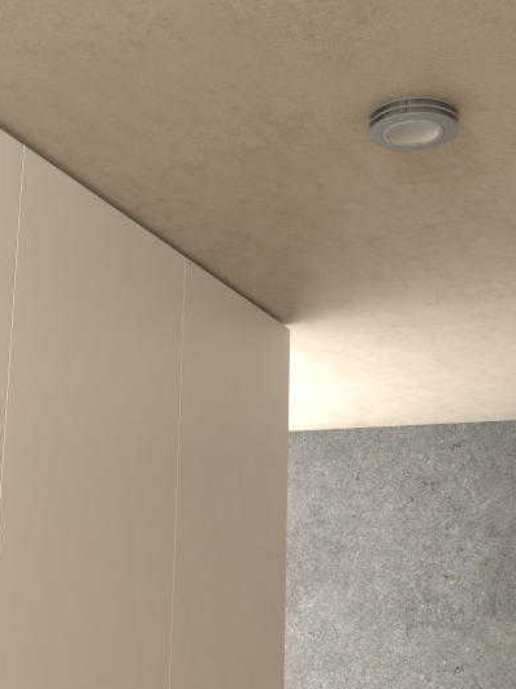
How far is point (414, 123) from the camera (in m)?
2.297
